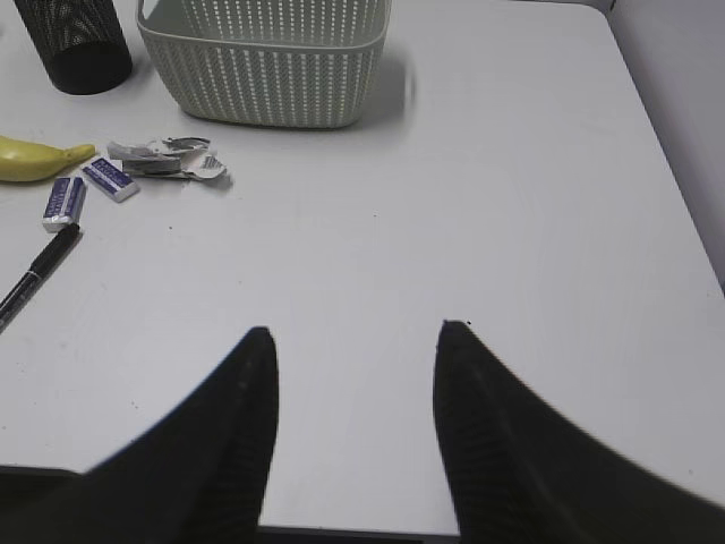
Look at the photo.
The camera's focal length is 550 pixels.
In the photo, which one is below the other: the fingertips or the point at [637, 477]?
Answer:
The point at [637, 477]
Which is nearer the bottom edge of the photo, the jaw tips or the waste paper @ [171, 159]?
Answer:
The jaw tips
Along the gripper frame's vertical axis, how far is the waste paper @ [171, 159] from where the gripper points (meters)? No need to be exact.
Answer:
Down: 0.05 m
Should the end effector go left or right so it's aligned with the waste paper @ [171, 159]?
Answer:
Left
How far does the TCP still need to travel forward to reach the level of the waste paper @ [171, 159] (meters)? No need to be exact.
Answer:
0.34 m
